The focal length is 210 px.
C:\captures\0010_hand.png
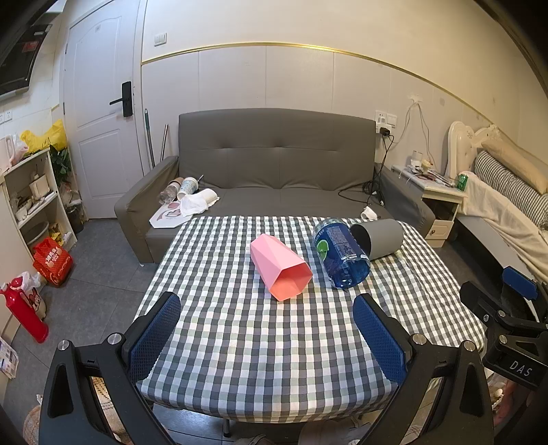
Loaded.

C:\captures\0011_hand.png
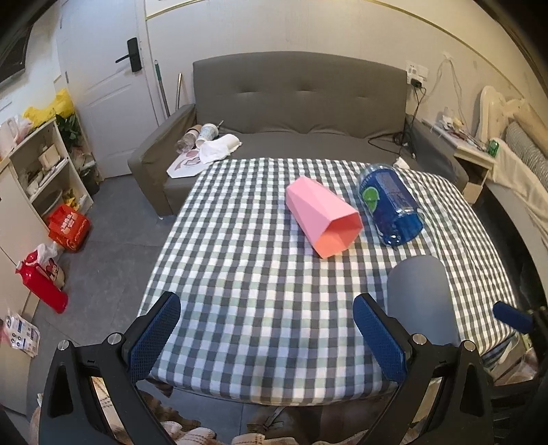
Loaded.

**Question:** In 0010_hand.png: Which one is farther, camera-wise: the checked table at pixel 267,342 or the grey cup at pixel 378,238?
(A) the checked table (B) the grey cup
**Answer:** B

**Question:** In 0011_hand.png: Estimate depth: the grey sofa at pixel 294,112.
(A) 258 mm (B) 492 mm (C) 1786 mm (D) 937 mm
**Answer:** D

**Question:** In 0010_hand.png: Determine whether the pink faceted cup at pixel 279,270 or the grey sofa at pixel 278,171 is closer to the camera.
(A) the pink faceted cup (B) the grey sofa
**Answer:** A

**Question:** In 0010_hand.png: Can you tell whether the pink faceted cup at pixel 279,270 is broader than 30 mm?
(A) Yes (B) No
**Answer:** A

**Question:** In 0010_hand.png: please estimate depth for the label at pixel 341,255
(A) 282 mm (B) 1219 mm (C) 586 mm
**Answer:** A

